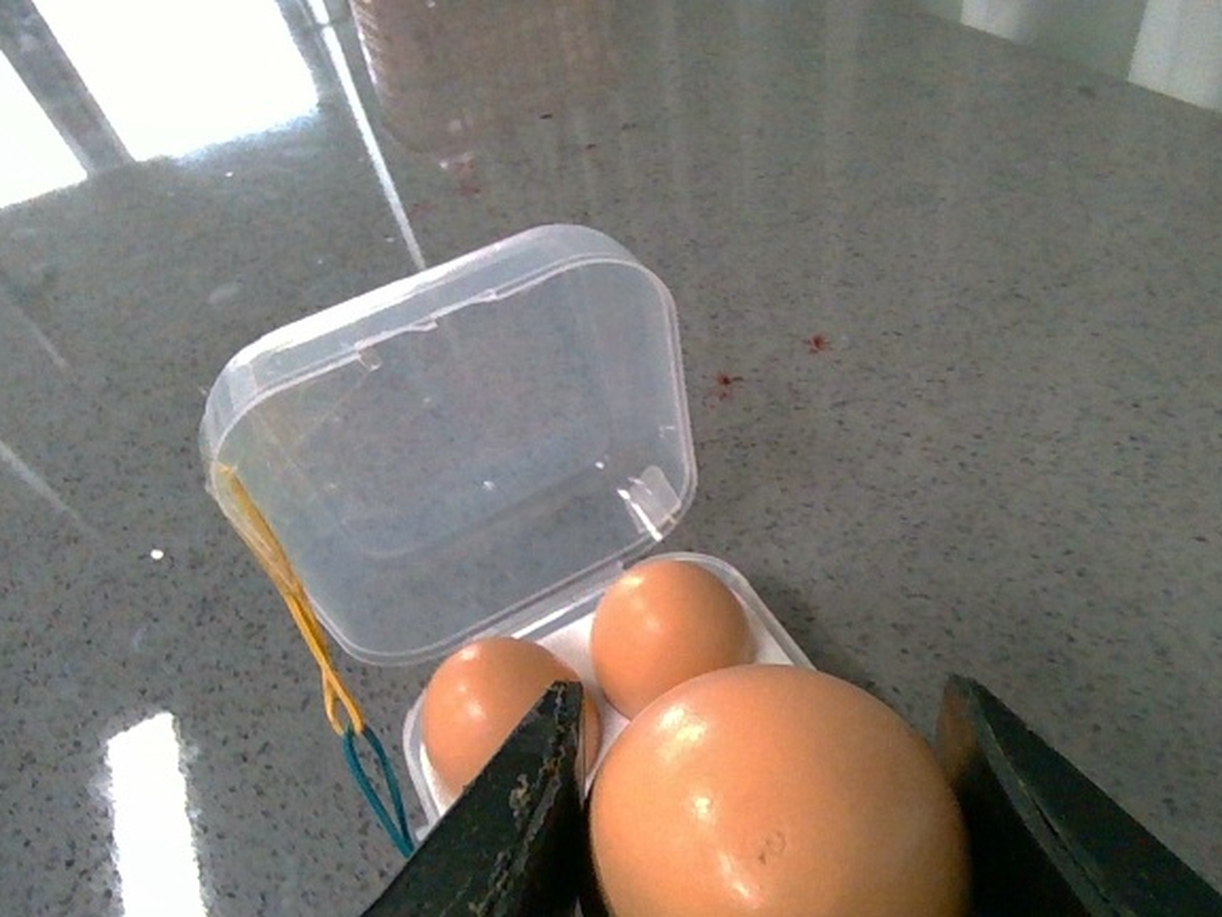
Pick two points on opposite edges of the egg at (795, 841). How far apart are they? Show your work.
Real size ≈ 3.7 cm
Edges: (590, 841), (966, 841)
Size in the image = 966 − 590 = 376 px
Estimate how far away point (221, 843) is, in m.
0.243
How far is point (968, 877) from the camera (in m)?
0.082
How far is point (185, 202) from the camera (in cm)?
54.9
